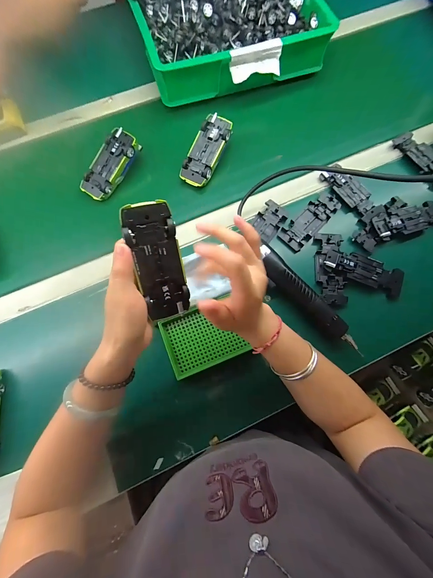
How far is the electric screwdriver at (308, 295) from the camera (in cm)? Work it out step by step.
Opposite edges: (262, 257), (362, 355)
True size across the view ≈ 21.5 cm
Size in pixels = sqrt((362 - 262)^2 + (355 - 257)^2) = 140 px
Focal length ≈ 250 px
Depth = focal length * true size / size in pixels = 250 * 21.5 / 140 = 38.4 cm
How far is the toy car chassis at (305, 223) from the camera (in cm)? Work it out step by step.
Opposite edges: (287, 245), (335, 198)
True size across the view ≈ 12.1 cm
Size in pixels = sqrt((335 - 287)^2 + (245 - 198)^2) = 67 px
Depth = focal length * true size / size in pixels = 250 * 12.1 / 67 = 45.1 cm
